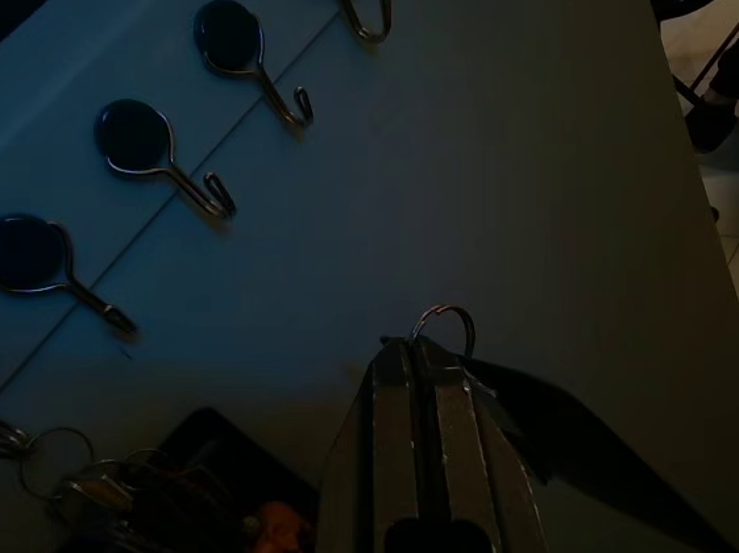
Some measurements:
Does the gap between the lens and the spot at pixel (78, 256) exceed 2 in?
yes
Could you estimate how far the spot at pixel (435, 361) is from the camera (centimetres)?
9.8 cm
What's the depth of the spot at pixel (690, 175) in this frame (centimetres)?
31.8 cm
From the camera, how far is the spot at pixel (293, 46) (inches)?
6.5 in
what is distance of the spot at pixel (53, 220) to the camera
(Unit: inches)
5.4 in
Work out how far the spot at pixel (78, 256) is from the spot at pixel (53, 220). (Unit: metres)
0.011 m
